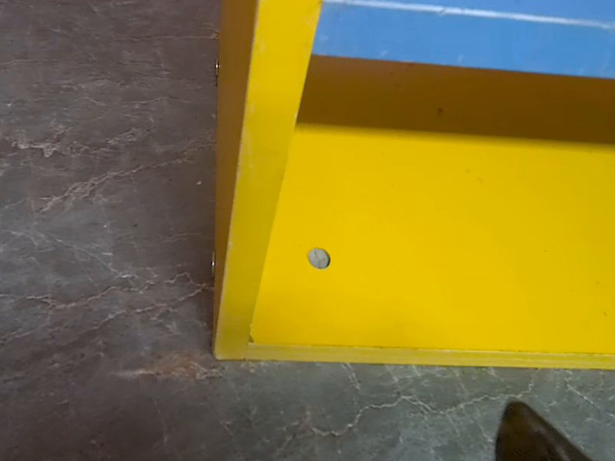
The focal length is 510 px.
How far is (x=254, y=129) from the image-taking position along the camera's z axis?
0.115 m

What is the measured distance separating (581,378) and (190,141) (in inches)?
7.76

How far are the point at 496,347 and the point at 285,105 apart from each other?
0.150 m

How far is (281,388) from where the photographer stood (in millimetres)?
204

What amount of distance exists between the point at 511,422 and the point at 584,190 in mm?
209

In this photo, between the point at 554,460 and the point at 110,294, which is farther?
the point at 110,294

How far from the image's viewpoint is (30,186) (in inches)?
8.91

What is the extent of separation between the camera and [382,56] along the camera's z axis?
0.338 ft

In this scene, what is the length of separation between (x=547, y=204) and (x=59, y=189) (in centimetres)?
23.4

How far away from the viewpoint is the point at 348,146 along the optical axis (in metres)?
0.262

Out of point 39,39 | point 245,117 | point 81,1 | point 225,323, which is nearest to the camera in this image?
point 245,117

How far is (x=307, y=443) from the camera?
196 mm

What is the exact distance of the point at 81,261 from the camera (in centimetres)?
21.2

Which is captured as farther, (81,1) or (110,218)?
(81,1)

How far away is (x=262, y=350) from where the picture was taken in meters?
0.203

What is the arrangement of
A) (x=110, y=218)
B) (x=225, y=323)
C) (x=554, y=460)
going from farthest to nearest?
(x=110, y=218) → (x=225, y=323) → (x=554, y=460)

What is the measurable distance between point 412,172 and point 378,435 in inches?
4.49

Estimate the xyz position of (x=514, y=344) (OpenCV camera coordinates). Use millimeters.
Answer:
(79, 39, 224)

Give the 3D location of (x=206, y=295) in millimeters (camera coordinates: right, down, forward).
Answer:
(-44, 24, 217)

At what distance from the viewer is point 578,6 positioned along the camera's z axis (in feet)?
0.352

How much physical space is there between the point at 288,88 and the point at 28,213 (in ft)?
0.545

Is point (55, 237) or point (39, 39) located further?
point (39, 39)

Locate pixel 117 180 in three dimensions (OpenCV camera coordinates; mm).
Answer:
(-92, -22, 237)
